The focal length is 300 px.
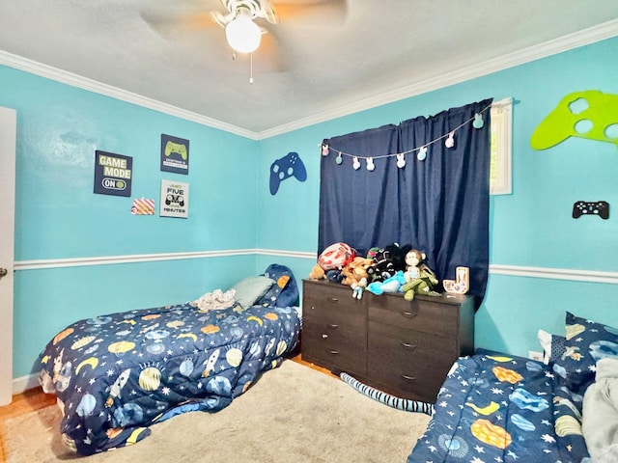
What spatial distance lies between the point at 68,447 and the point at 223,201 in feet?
7.98

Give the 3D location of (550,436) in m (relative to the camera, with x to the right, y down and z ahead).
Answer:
(0.91, 0.78, 1.12)

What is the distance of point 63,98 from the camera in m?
2.38

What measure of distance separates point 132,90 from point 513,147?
3.12m

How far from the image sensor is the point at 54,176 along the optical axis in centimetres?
235

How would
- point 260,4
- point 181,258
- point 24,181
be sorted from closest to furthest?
point 260,4
point 24,181
point 181,258

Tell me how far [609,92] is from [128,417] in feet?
11.2

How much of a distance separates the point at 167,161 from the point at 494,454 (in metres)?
3.21

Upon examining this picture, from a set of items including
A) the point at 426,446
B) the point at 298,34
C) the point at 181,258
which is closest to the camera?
the point at 426,446

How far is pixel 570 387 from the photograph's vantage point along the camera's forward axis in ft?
4.67

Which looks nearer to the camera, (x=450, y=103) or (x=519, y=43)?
(x=519, y=43)

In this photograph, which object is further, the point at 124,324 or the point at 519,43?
the point at 124,324

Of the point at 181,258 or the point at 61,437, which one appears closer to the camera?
the point at 61,437

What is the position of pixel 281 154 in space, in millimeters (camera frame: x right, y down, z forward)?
(-331, -923, 3576)

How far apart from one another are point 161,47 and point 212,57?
1.08 feet

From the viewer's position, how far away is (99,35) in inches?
74.7

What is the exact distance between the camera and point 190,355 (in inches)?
78.7

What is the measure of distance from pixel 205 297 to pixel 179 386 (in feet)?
3.57

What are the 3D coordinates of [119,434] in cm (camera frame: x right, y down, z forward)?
(-107, 115, 168)

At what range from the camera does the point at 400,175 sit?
2.55 meters

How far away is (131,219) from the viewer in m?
2.77

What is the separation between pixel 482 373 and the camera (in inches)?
64.7

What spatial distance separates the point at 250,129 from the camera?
3.67 m
